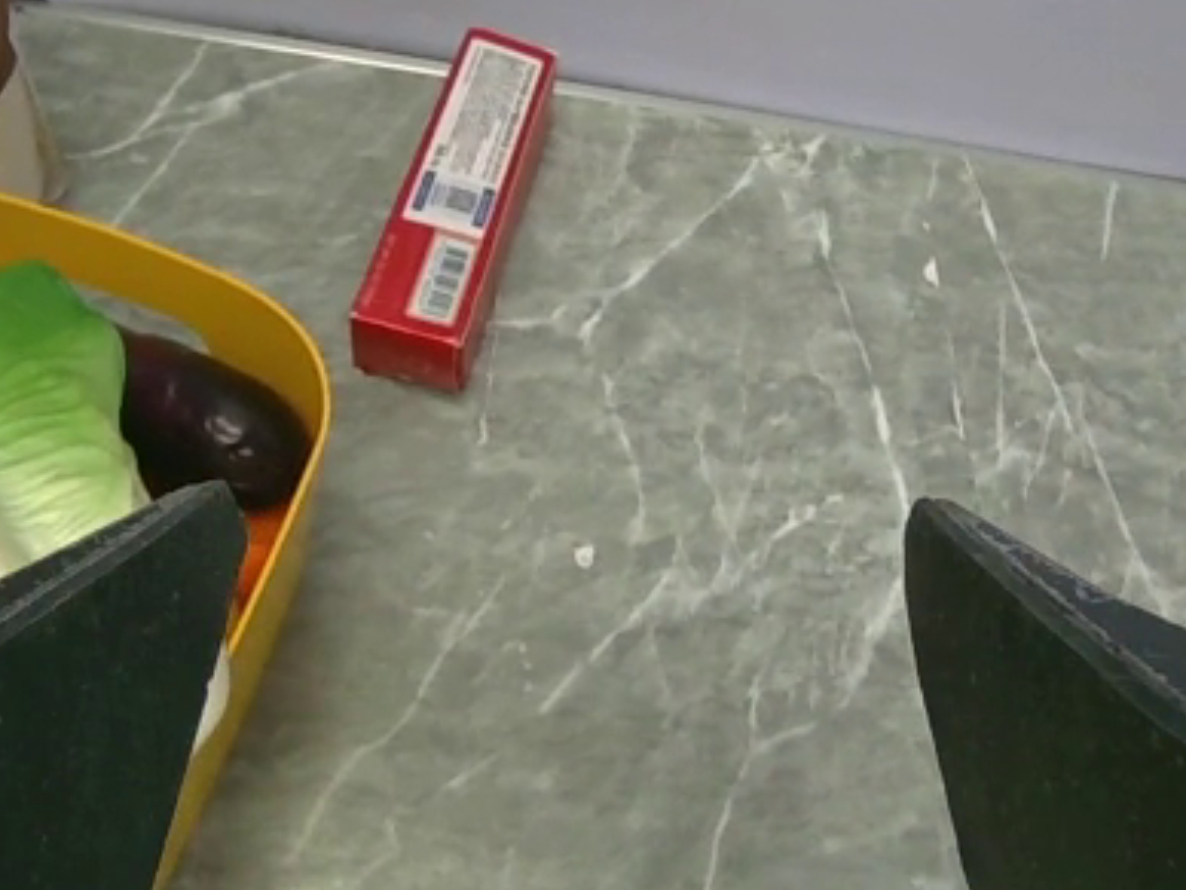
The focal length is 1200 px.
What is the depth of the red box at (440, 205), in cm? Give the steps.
Real size ≈ 5.1 cm
Edge pixels: (402, 192), (512, 231)
Apparent size = √((512 − 402)² + (231 − 192)²) = 117 px
Depth = focal length × real size / apparent size = 1200 × 5.1 / 117 = 52.3 cm
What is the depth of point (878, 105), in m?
0.670
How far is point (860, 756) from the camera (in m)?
0.470
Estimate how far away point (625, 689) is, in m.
0.469
